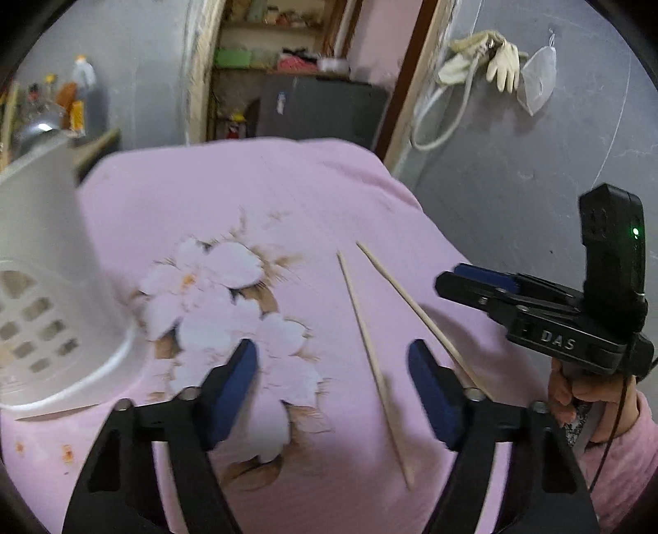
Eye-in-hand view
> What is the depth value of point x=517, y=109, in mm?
472 millimetres
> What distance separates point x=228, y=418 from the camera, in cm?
7.5 centimetres
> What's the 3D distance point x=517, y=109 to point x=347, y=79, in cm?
77.9 centimetres
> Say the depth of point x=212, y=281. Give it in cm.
16.7 centimetres
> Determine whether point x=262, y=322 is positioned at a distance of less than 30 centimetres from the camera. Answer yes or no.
yes
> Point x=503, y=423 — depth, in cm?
5.5 centimetres
